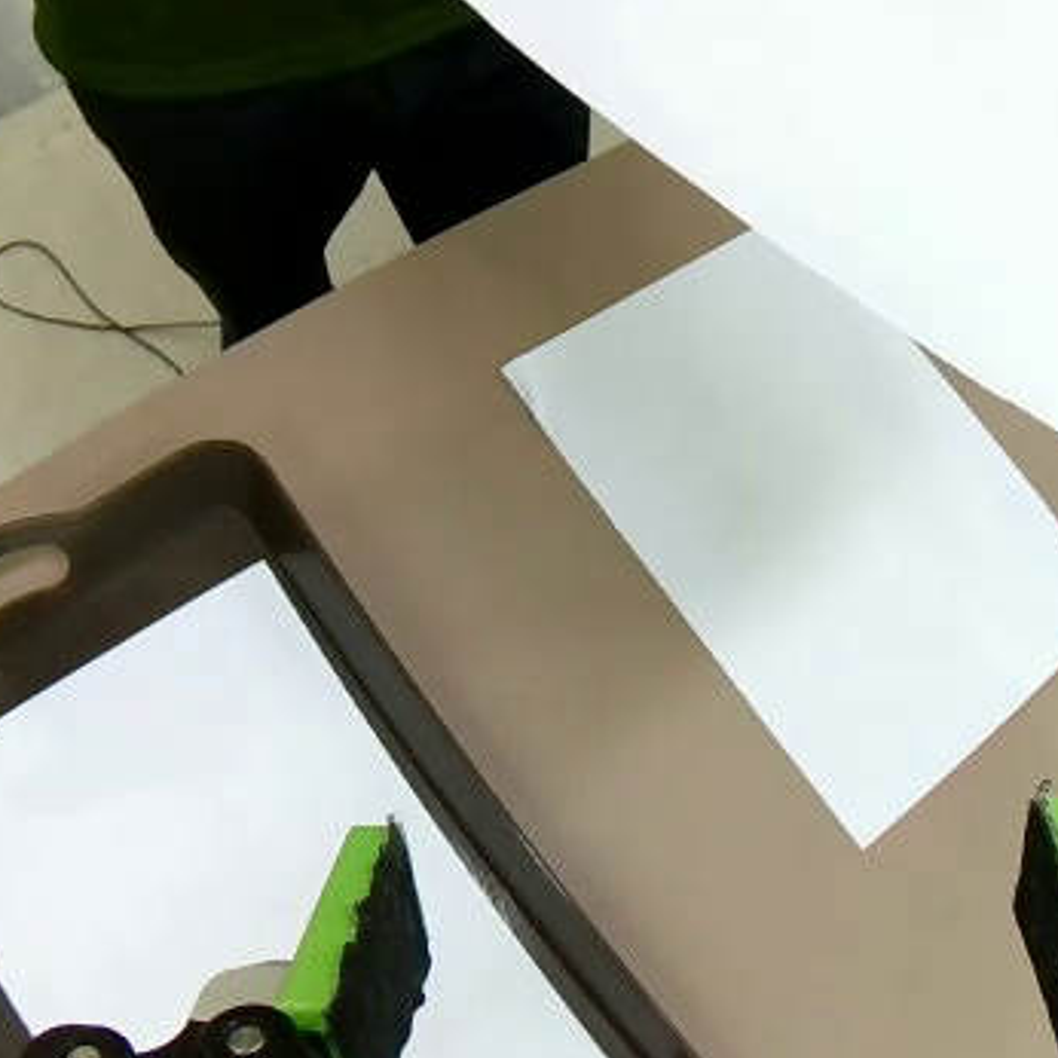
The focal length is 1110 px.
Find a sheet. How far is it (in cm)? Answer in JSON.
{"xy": [136, 833], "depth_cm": 42.9}
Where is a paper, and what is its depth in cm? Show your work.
Location: (824, 509)
Edges: (654, 289), (993, 730)
Apparent size = √((993 − 654)² + (730 − 289)²) = 556 px
True size ≈ 29.3 cm
Depth = focal length × true size / apparent size = 1110 × 29.3 / 556 = 58.5 cm
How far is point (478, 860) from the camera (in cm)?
45.8
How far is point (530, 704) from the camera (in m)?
0.496
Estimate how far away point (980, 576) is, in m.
0.571
